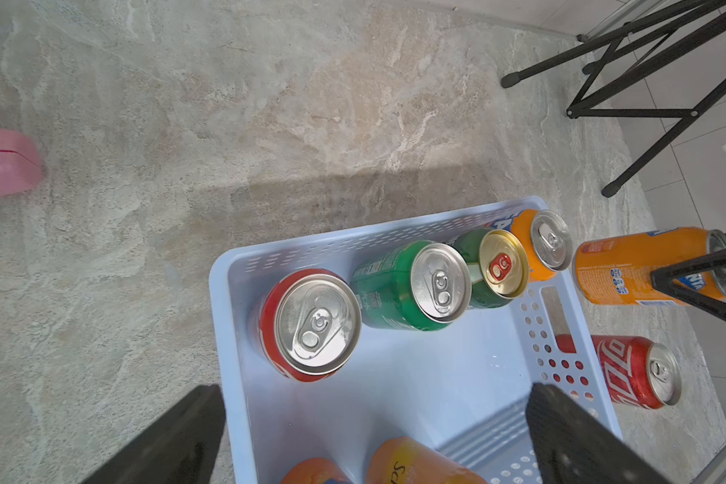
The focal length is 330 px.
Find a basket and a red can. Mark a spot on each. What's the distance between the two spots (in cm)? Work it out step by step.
Basket: at (422, 385), depth ≈ 32.7 cm
Red can: at (638, 362), depth ≈ 31.6 cm
Offset in the image plane ≈ 20.9 cm
Depth offset = 32.7 - 31.6 = 1.1 cm
Distance = √(offset in the image plane² + depth offset²) = √(20.9² + 1.1²) = 20.9 cm
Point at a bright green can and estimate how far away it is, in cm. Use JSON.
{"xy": [412, 286], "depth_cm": 22.6}
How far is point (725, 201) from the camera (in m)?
0.560
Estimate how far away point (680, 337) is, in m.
0.550
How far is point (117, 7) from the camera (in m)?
0.298
